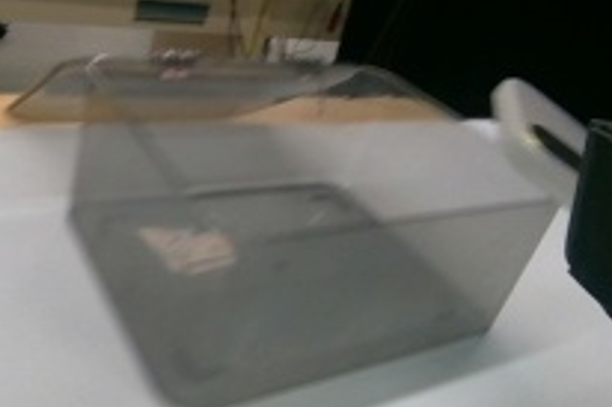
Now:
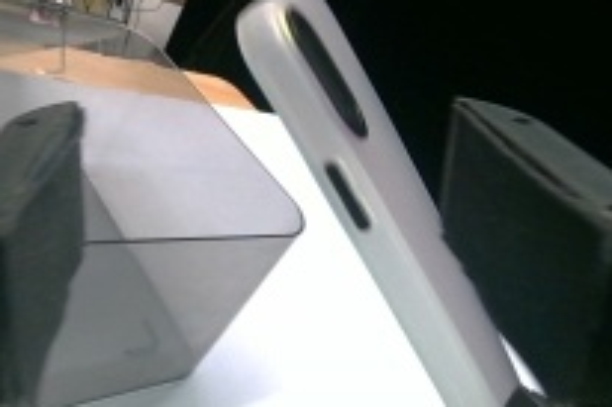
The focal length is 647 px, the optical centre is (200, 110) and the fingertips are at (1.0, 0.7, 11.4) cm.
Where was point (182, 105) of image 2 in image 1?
[426, 123]
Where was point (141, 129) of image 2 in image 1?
[388, 150]
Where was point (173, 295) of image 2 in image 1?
[452, 269]
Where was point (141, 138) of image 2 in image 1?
[389, 157]
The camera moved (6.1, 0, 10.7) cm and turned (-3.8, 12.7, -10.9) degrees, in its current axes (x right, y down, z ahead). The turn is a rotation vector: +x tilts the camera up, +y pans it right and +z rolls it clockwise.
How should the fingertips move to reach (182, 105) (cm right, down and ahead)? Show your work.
In image 1: (426, 123)
Lens distortion: small
Corrected for the turn = (426, 123) rotated by (3.8, -12.7, 10.9) degrees = (273, 108)
Shift in x = 273 - 182 = 91 px
Pixels from centre = 273 - 200 = 73 px
Depth = (focal length × move right - pixels from centre × move ahead) / shift = (647 × 6.1 - 73 × 10.7) / 91 = (3946.7 - 781.1) / 91 = 3165.6 / 91 = 34.8 cm
Right of the camera = (x - centre x) × depth / focal length = (182 - 200) × 34.8 / 647 = -1.0 cm
Down from the camera = (y - centre y) × depth / focal length = (105 - 110) × 34.8 / 647 = -0.3 cm
Offset = (right, down, depth) - fingertips = (-1.0, -0.3, 34.8) - (1.0, 0.7, 11.4) = (-2.0, -1.0, 23.4) cm
Is that point where the fingertips would close? no
